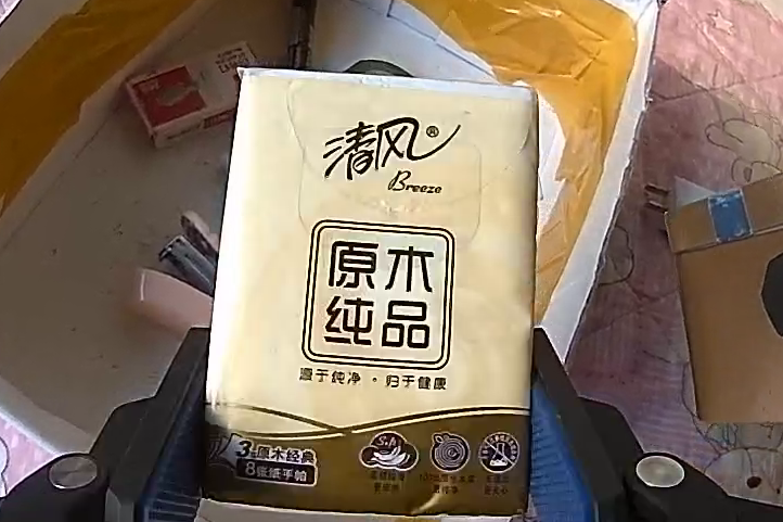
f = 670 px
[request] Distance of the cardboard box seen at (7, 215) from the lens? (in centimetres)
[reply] The camera is 27.5 centimetres from the cardboard box seen at (7, 215).
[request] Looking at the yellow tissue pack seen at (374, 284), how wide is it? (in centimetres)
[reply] About 5.0 centimetres.
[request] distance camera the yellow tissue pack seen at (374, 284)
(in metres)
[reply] Looks like 0.103 metres.
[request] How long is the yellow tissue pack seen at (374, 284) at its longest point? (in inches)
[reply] About 2.8 inches.
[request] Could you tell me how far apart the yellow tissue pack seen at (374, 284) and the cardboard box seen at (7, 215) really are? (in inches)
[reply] It's about 9.4 inches.
